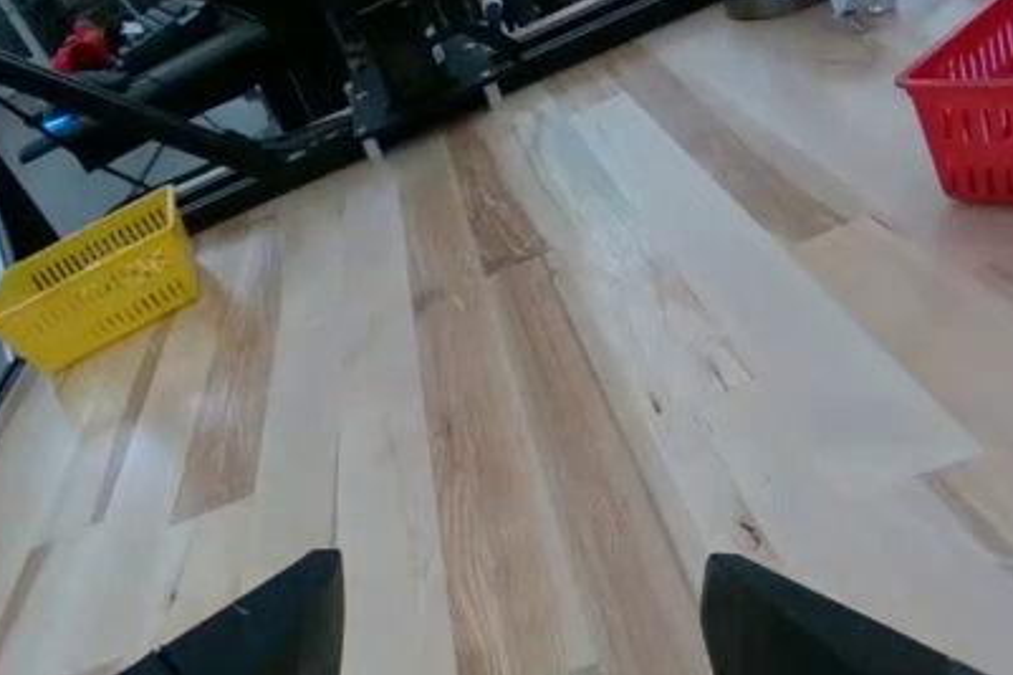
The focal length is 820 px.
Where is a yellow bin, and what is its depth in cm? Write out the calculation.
Pixel: (97, 286)
Endpoints: (0, 336), (188, 238)
Span in the image = √((188 - 0)² + (336 - 238)²) = 212 px
Actual span ≈ 14.7 cm
Distance from the camera = focal length × actual span / span in the image = 820 × 14.7 / 212 = 56.9 cm
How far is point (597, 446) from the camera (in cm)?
31.5
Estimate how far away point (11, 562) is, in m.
0.419
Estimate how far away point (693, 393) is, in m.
0.316
